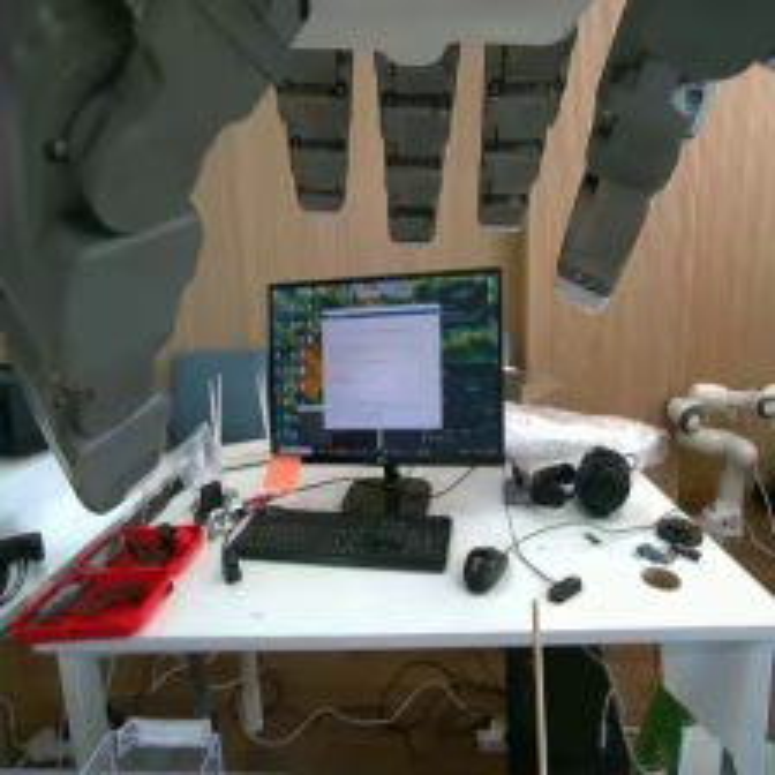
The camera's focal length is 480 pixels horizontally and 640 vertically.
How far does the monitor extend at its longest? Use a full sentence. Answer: Measured along its longest side, the monitor is about 20.7 inches.
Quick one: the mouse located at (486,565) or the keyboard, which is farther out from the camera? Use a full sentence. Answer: Given the keyboard and the mouse located at (486,565), the farther one from the lens is the keyboard.
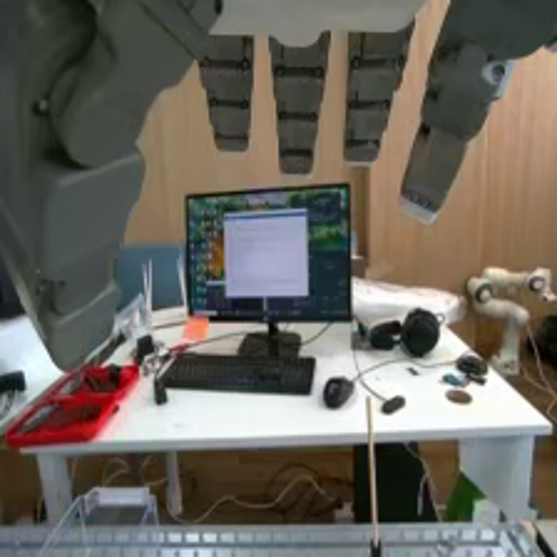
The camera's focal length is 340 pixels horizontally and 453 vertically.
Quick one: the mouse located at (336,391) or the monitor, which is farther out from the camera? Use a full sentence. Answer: Given the monitor and the mouse located at (336,391), the farther one from the lens is the monitor.
